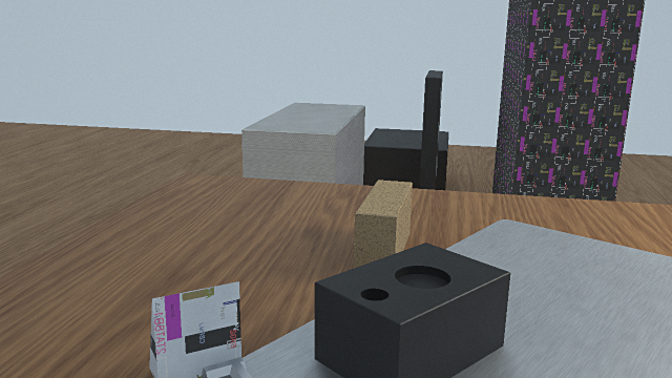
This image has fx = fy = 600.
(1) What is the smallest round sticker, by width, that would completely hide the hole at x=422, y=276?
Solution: Around 0.033m
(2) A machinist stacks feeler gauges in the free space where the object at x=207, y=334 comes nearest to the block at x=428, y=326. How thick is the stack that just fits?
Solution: Around 0.042m
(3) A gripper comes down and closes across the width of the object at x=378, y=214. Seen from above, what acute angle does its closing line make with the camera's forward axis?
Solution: Around 76 deg
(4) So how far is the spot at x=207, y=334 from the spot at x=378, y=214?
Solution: Around 0.176m
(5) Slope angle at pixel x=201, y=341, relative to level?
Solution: Around 90 deg
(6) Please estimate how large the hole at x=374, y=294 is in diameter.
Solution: Around 0.016m
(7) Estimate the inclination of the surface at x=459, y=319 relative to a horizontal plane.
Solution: Around 90 deg
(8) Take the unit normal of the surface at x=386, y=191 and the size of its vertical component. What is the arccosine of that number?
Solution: Around 0 deg
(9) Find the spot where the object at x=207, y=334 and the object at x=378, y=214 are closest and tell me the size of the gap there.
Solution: Around 0.139m
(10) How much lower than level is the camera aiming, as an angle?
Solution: Around 16 deg
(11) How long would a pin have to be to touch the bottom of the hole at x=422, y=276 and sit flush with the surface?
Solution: Around 0.005m
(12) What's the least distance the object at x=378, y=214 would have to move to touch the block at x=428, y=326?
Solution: Around 0.054m
